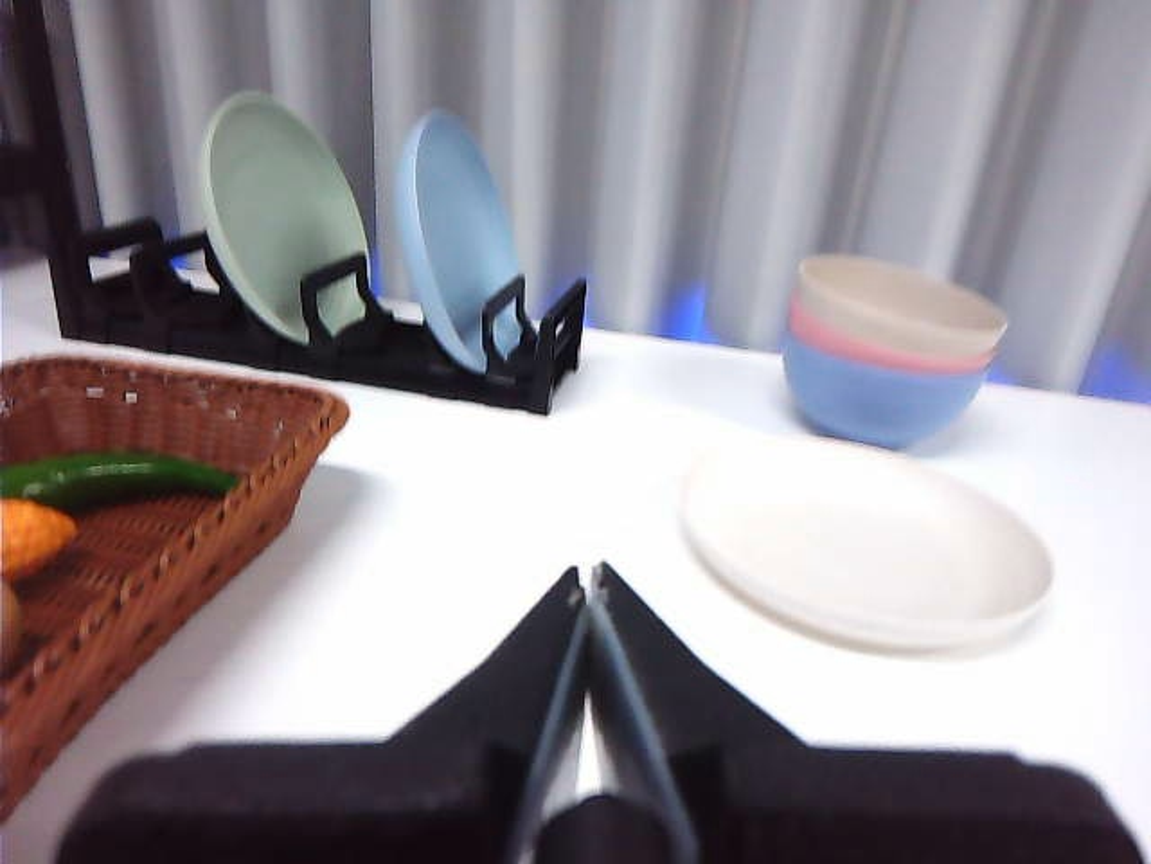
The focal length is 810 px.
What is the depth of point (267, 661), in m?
0.351
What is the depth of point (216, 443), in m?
0.455
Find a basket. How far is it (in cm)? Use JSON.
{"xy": [90, 643], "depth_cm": 26.0}
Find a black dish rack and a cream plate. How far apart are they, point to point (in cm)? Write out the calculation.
Black dish rack: pixel (146, 306), depth ≈ 65.4 cm
Cream plate: pixel (853, 540), depth ≈ 47.9 cm
Offset in the image plane ≈ 53.6 cm
Depth offset = 65.4 - 47.9 = 17.5 cm
Total distance = sqrt(offset in the image plane^2 + depth offset^2) = sqrt(53.6^2 + 17.5^2) = 56.4 cm
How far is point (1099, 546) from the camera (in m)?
0.513
